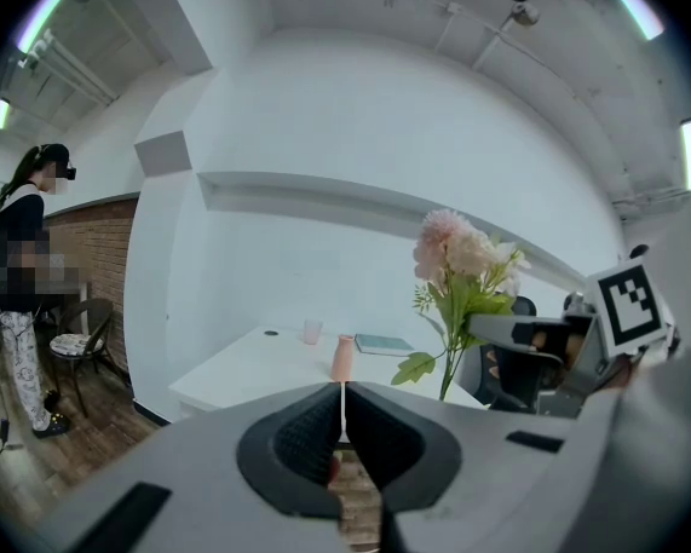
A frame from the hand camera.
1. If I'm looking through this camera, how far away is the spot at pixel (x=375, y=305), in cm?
92.5 cm
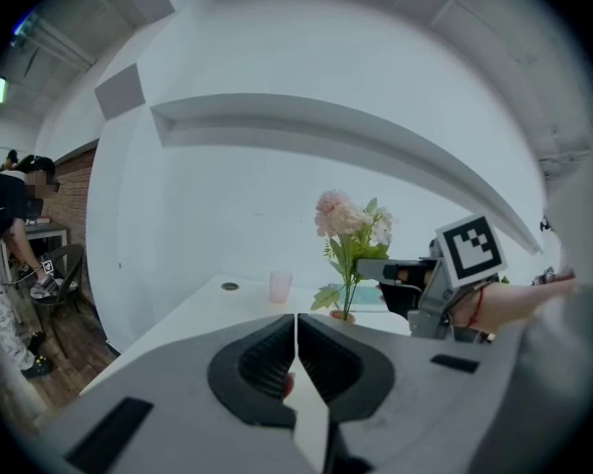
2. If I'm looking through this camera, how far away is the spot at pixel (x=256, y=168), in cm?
60.6 cm
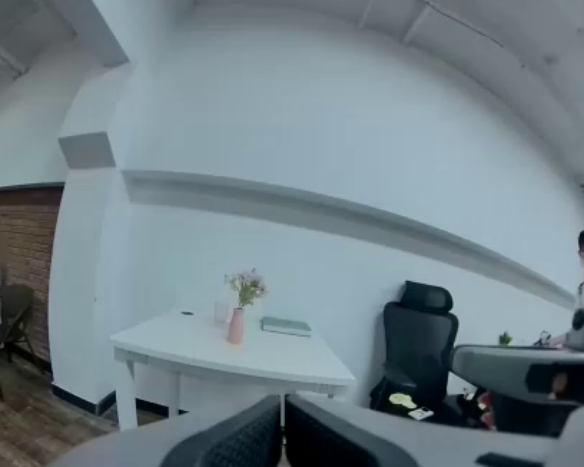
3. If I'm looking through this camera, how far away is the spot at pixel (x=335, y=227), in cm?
128.3 cm
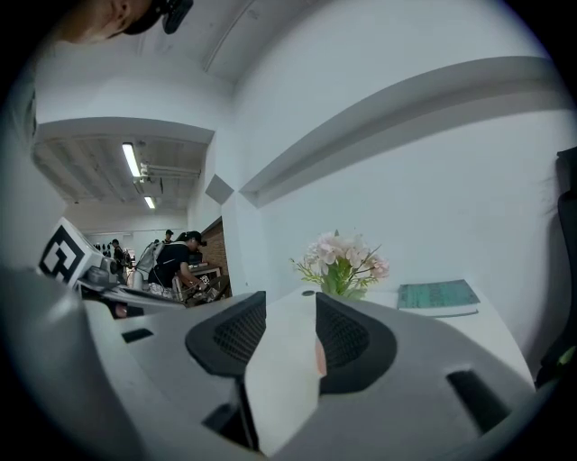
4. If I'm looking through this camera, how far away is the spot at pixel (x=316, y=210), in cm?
71.9 cm
